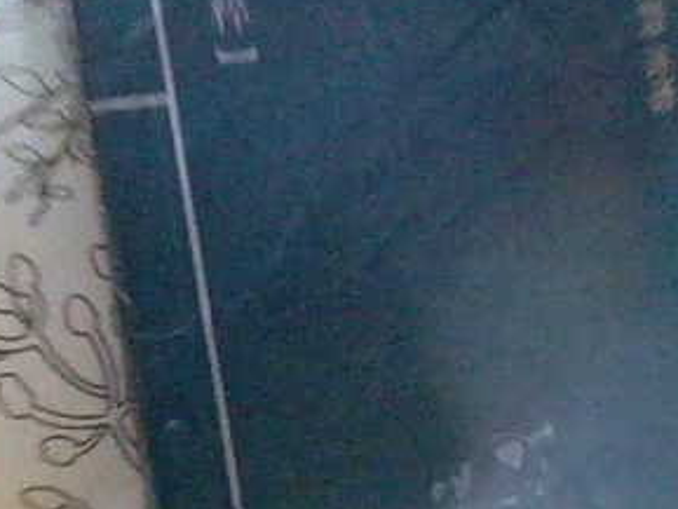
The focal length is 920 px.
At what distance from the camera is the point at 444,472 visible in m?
0.12

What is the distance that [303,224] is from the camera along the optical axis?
111 mm

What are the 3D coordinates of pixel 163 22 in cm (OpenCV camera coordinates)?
(-2.0, -2.7, 10.6)

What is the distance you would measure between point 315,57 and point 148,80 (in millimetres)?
20

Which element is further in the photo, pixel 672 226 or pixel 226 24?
pixel 672 226

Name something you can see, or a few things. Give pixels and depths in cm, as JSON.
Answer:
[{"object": "dark blue book", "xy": [430, 256], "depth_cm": 11.5}]

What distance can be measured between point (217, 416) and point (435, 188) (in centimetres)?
3.9

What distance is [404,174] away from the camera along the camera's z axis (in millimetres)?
114

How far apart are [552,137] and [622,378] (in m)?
0.04

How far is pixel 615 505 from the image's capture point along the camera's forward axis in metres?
0.13

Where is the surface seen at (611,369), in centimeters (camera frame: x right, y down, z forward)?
(3.8, 1.6, 12.5)

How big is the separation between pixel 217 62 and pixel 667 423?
8.0 centimetres

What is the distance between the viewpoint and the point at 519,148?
0.392 ft

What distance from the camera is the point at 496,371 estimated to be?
12.0cm

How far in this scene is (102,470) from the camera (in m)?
0.11

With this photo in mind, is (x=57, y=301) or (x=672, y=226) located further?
(x=672, y=226)

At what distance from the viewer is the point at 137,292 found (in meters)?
0.11
